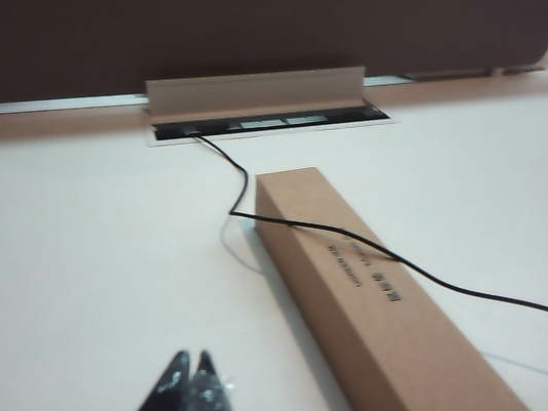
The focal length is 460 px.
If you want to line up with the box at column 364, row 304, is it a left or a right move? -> Right
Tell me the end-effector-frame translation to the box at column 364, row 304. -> Right by 9.3cm, down by 14.8cm, forward by 17.5cm
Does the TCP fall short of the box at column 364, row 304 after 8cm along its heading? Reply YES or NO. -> YES
